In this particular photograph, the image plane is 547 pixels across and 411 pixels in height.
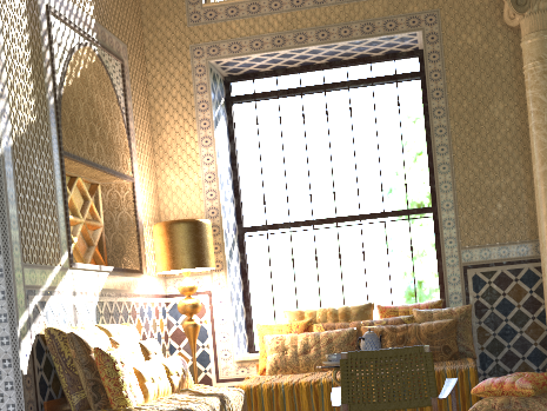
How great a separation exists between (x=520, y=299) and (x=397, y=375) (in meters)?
6.57

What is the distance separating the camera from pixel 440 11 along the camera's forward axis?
537 inches

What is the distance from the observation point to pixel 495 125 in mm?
13394

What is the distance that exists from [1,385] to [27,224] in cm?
153

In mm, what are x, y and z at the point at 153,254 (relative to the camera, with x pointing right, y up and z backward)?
(-1561, -644, -13536)

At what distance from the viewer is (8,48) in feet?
31.7

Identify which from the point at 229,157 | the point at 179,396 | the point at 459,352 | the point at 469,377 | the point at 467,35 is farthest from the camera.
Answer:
the point at 229,157

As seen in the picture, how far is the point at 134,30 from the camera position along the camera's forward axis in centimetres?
1391

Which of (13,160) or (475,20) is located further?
(475,20)

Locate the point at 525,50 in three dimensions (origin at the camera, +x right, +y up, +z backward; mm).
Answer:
(2970, 1811, -12672)

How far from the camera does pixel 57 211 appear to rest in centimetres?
1033

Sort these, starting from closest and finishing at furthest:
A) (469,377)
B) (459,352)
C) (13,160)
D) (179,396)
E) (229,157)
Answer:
(13,160) → (179,396) → (469,377) → (459,352) → (229,157)

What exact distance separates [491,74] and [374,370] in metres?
7.31

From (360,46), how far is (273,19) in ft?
3.96

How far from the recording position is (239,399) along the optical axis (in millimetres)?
11402

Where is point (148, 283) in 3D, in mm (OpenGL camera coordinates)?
(-1581, -984, -13150)

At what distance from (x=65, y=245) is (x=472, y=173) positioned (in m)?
5.53

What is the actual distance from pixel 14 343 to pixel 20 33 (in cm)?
300

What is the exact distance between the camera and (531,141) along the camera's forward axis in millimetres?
12629

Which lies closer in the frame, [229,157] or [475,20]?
[475,20]

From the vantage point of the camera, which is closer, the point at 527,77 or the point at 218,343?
the point at 527,77

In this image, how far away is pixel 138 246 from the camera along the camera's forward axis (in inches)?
508

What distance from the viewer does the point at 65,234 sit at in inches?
412
